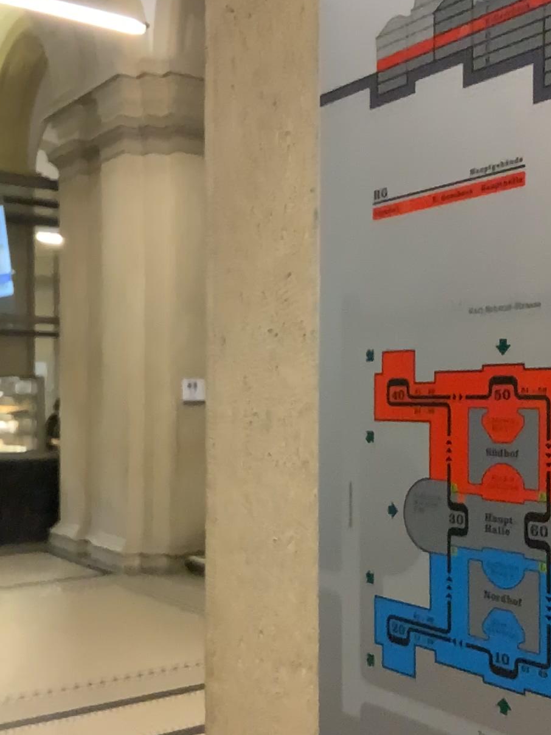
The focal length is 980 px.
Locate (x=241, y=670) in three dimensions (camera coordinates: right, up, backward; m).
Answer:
(-0.03, -0.29, -0.94)

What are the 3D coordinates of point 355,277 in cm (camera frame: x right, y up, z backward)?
(6, 7, -79)

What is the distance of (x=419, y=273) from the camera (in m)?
0.73

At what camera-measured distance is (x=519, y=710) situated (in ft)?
2.11

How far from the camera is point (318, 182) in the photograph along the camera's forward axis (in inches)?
33.2

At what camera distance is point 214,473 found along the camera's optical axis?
3.19ft

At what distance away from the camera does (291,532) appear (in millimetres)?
876

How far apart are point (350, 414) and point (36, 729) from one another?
436 cm

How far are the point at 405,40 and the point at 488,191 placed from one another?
15 centimetres

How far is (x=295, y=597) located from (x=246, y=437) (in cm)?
16

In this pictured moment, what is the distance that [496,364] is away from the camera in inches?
26.2

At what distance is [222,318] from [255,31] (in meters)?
0.27

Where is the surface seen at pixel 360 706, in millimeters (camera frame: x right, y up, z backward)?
(68, -271, -777)

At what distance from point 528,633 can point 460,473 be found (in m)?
0.12

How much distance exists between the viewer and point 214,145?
1000 mm

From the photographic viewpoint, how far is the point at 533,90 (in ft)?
2.12

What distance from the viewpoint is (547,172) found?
25.0 inches
